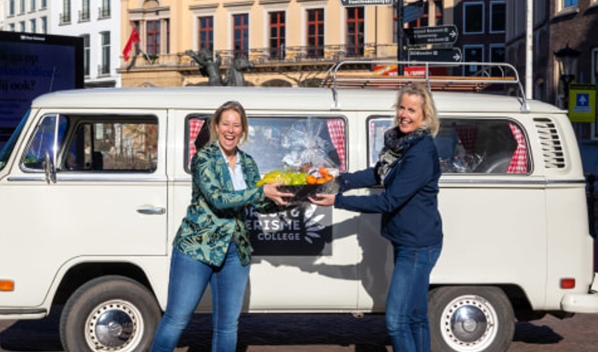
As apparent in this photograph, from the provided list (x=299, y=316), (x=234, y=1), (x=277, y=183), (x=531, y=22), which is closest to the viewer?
(x=277, y=183)

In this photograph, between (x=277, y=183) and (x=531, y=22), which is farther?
(x=531, y=22)

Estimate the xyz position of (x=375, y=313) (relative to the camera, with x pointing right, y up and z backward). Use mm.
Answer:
(550, -987, -6633)

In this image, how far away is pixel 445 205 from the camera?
6.57m

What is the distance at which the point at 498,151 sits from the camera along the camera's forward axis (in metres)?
6.71

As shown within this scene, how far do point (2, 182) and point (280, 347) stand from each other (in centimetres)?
267

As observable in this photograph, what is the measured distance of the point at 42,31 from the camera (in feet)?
235

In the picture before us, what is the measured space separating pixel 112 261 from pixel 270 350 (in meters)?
1.73

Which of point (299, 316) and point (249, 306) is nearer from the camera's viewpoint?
point (249, 306)

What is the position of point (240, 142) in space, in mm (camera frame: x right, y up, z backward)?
(-348, 199, -5497)

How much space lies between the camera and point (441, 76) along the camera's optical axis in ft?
23.8

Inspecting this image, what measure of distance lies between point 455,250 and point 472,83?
151cm

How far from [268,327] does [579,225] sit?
3133 mm

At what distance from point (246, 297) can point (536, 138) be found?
7.84ft

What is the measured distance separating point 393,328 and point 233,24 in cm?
5399

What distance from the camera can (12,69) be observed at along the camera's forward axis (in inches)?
485

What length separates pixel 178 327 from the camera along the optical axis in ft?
17.9

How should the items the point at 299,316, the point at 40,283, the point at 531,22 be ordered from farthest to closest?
the point at 531,22 > the point at 299,316 > the point at 40,283

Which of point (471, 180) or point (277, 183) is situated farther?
point (471, 180)

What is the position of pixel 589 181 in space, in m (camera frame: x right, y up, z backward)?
(5.02, -0.10, -15.89)

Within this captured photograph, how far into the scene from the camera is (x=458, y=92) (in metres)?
7.22

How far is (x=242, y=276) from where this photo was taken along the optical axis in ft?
18.1

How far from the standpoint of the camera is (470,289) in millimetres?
6645
